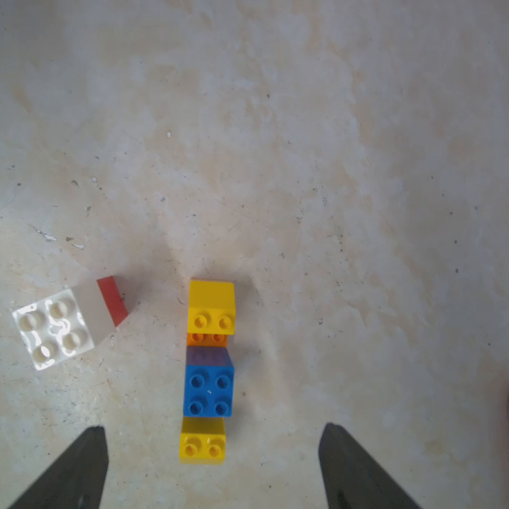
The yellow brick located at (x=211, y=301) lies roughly 10.0 centimetres from the fingertips.
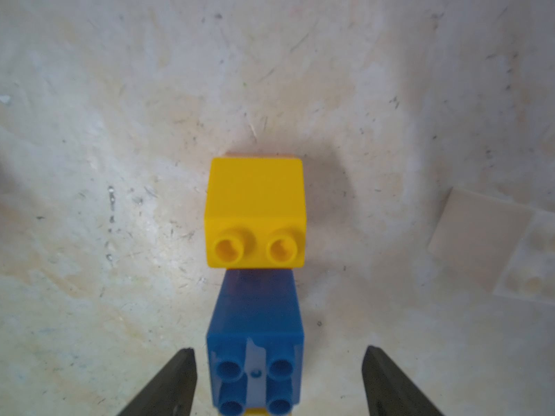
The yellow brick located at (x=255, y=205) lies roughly 6.0 centimetres from the fingertips.
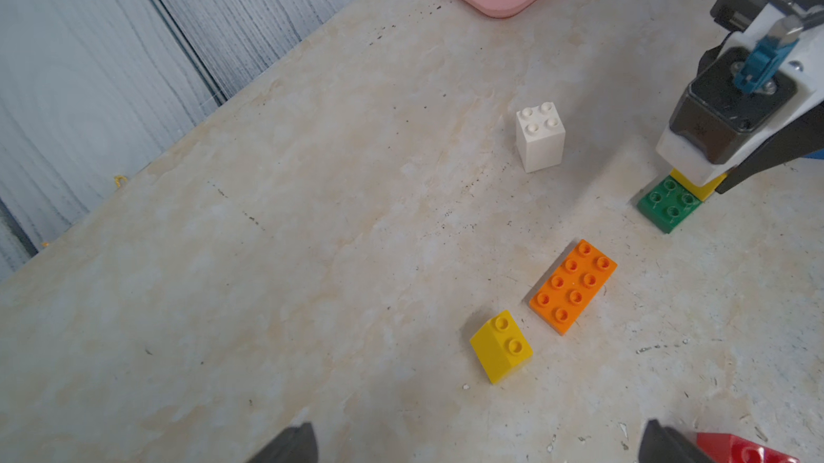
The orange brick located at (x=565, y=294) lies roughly 16.7 centimetres from the fingertips.
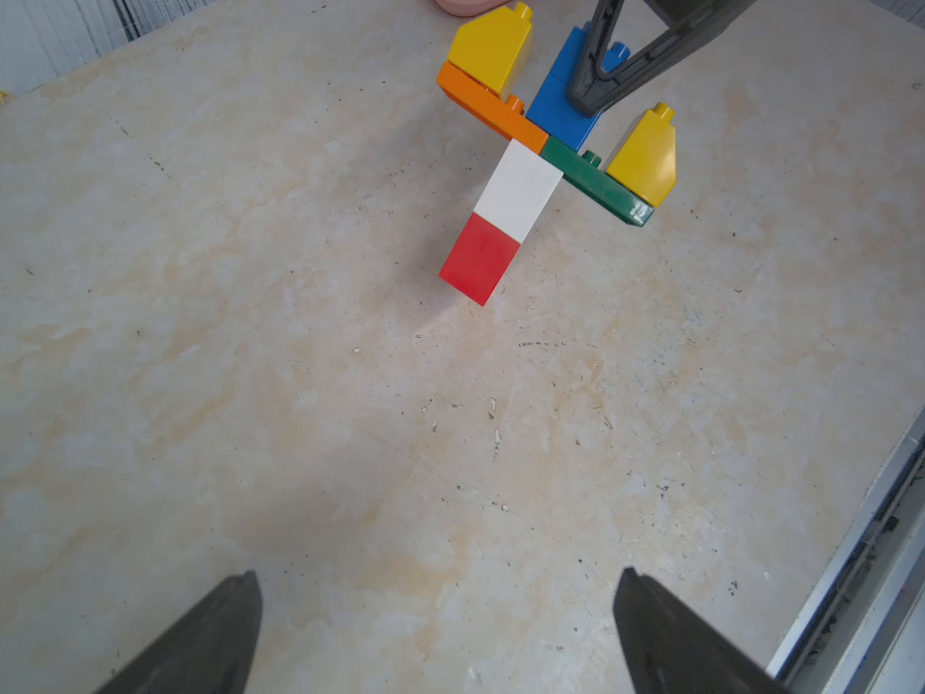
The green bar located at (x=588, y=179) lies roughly 18.6 centimetres from the fingertips.
